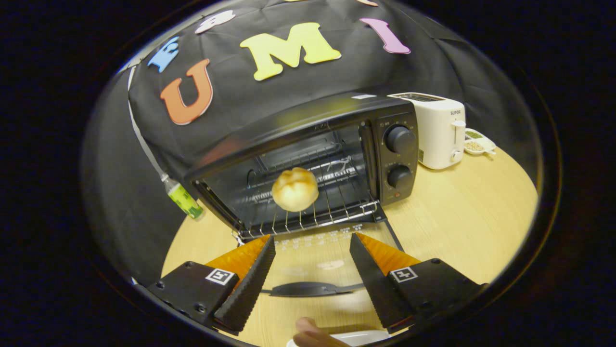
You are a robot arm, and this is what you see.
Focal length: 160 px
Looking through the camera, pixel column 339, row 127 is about one hundred thirty-eight millimetres away.
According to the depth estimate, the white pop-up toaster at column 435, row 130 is one hundred eighty-six millimetres from the camera.
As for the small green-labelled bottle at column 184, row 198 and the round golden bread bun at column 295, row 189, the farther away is the small green-labelled bottle.
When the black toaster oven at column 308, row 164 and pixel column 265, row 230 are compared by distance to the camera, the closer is pixel column 265, row 230.
